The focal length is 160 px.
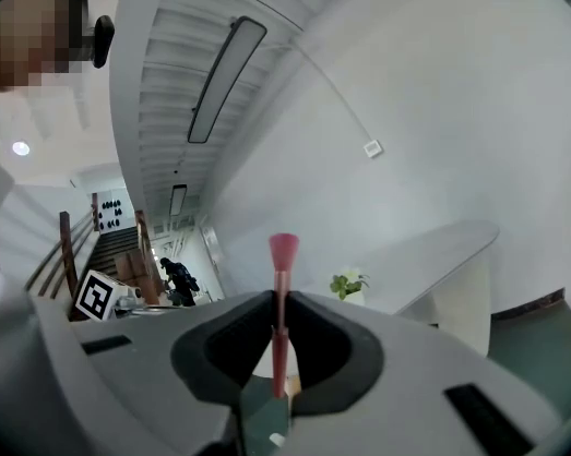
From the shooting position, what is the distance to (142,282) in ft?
2.350

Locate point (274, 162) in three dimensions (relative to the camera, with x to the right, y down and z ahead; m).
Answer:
(-0.106, -0.636, 1.502)

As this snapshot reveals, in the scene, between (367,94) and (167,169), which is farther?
(167,169)

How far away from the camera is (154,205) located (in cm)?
269.9

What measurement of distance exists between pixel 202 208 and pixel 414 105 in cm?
367.0

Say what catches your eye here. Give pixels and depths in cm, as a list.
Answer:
- thin red stick [281, 322]: 10.8 cm

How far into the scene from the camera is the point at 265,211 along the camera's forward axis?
178.8 cm

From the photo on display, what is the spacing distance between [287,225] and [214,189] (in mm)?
1725

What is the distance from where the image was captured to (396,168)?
0.826m

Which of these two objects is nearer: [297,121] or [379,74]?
[379,74]

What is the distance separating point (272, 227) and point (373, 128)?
1.324 m

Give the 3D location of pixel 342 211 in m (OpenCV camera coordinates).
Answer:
(0.417, -0.120, 1.164)

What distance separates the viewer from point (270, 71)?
1210 mm

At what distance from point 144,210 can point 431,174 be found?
3639 mm

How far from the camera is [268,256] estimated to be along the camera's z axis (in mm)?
1996

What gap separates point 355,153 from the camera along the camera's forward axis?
973 millimetres

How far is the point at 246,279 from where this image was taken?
262.5cm

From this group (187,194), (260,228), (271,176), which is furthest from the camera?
(187,194)
